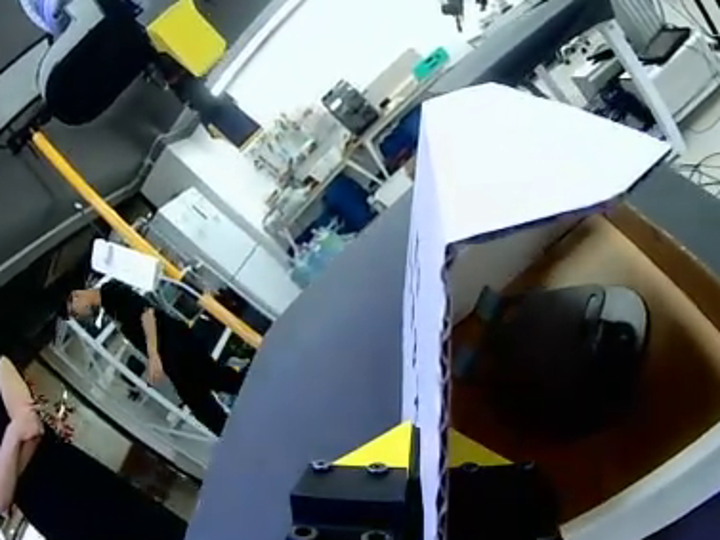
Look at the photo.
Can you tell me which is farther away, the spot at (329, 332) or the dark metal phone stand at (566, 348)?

the spot at (329, 332)

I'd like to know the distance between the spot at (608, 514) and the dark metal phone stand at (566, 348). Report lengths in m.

approximately 0.090 meters

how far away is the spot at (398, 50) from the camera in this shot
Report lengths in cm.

approximately 420.8 centimeters

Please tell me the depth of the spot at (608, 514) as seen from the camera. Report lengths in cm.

approximately 10.2 centimeters

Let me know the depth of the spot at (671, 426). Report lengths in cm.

approximately 10.5 centimeters

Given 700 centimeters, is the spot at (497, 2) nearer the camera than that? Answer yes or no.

yes

